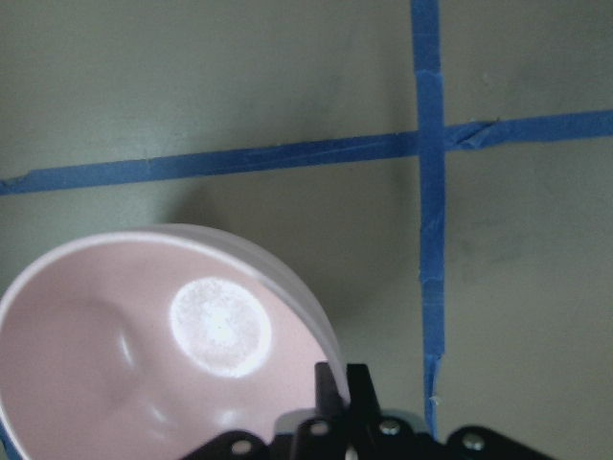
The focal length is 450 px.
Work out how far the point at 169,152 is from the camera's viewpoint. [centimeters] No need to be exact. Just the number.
18
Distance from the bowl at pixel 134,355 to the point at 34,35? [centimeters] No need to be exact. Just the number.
14
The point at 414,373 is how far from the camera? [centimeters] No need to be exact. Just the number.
21
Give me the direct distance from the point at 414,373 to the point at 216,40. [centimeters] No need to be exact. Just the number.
17
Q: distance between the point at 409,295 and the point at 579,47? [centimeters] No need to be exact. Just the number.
11
